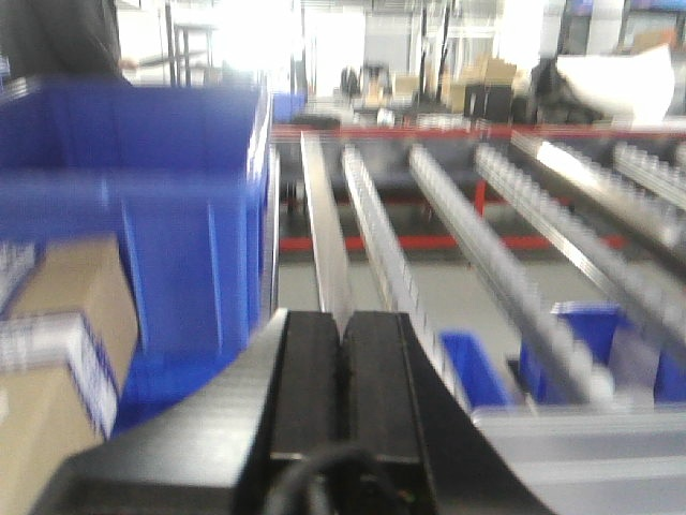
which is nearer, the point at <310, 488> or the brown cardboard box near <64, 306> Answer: the point at <310, 488>
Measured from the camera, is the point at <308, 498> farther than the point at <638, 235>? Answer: nope
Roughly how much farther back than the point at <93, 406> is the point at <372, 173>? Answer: 80.4 centimeters
